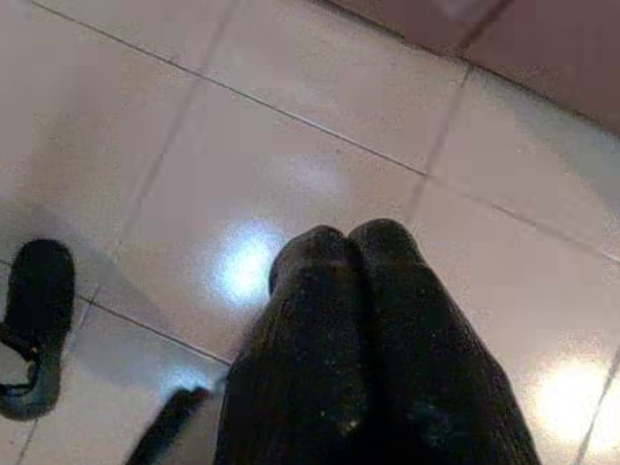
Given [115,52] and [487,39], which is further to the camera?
[115,52]

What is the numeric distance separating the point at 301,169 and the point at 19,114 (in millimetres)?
333

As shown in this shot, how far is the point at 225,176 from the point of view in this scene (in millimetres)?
640

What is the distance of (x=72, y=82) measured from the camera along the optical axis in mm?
628

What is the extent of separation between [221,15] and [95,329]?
1.293 ft

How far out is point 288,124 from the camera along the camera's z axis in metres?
0.645

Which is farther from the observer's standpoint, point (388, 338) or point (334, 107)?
point (334, 107)

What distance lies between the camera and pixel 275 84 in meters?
0.645

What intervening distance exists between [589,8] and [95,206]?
531 mm

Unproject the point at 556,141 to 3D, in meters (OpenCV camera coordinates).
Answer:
(0.297, -0.110, 0.670)

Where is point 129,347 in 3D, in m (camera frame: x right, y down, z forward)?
(-0.206, 0.131, 0.624)

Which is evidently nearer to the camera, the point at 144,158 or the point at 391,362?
the point at 391,362

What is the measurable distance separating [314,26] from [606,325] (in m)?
0.500

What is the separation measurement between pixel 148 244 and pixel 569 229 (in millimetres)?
501

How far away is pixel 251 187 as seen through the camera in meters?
0.641

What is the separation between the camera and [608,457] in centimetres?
66.5

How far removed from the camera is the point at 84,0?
24.87 inches

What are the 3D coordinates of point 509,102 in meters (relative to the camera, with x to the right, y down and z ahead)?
(0.240, -0.158, 0.665)

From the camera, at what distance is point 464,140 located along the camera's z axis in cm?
66.1

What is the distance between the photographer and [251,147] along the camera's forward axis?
0.642m

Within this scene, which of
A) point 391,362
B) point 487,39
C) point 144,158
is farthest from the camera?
point 144,158

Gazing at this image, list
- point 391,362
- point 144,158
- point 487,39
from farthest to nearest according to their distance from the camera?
point 144,158, point 487,39, point 391,362

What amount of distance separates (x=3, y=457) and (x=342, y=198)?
18.85 inches
